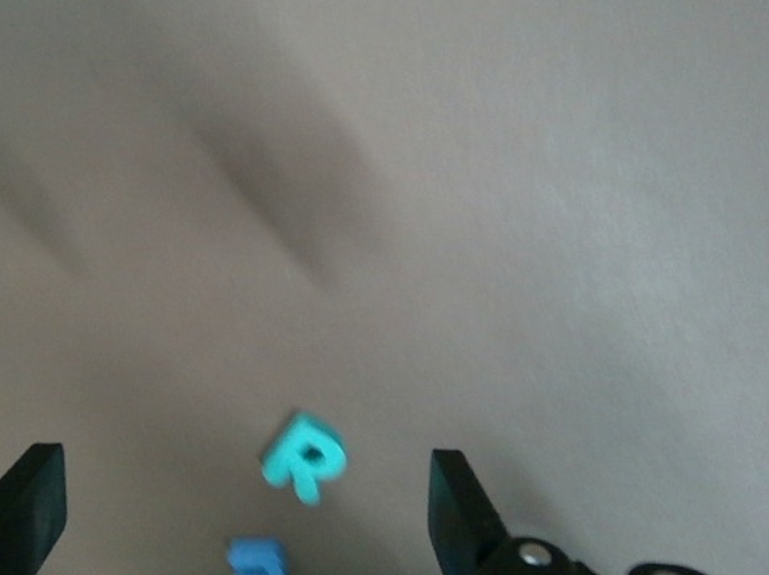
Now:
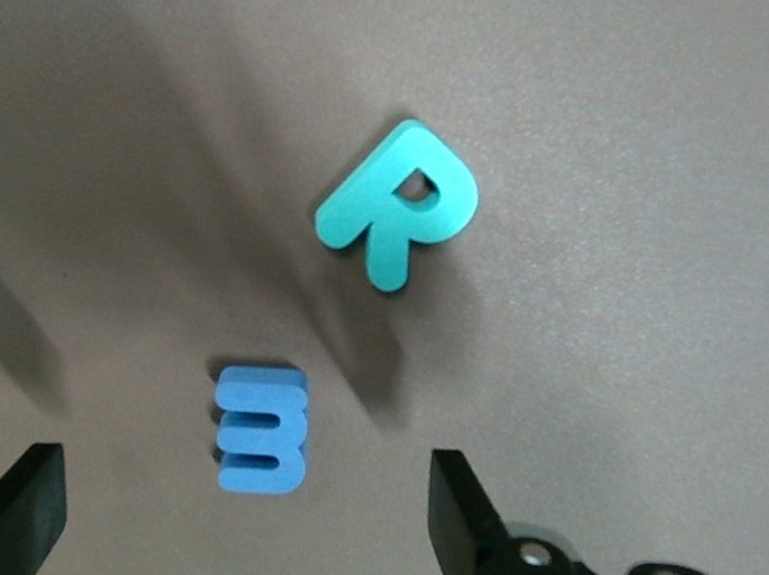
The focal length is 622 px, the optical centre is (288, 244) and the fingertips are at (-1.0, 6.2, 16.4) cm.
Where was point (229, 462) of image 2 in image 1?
out of view
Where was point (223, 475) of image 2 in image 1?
out of view
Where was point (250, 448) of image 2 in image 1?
out of view
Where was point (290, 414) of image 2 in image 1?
[272, 568]
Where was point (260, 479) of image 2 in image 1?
out of view
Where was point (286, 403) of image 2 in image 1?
[269, 562]
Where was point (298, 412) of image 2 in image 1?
[277, 567]
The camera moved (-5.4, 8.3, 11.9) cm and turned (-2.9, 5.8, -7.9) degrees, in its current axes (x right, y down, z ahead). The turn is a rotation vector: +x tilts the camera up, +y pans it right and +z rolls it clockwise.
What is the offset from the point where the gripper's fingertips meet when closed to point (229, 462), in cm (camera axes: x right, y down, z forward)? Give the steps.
Match in image 1: out of view, so can't triangulate
Depth by eye ~ 16.8 cm
Right of the camera = (x - centre x) * depth / focal length = (229 - 288) * 16.8 / 622 = -1.6 cm
Down from the camera = (y - centre y) * depth / focal length = (462 - 244) * 16.8 / 622 = 5.9 cm
Offset = (right, down, depth) - fingertips = (-1.6, 5.9, 16.8) - (-1.0, 6.2, 16.4) = (-0.6, -0.3, 0.4) cm
Between the fingers? yes
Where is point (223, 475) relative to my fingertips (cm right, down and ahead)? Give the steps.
Match in image 1: out of view, so can't triangulate
Depth by eye ~ 16.7 cm
Right of the camera = (x - centre x) * depth / focal length = (223 - 288) * 16.7 / 622 = -1.7 cm
Down from the camera = (y - centre y) * depth / focal length = (475 - 244) * 16.7 / 622 = 6.2 cm
Offset = (right, down, depth) - fingertips = (-1.7, 6.2, 16.7) - (-1.0, 6.2, 16.4) = (-0.7, 0.0, 0.3) cm
Between the fingers? yes
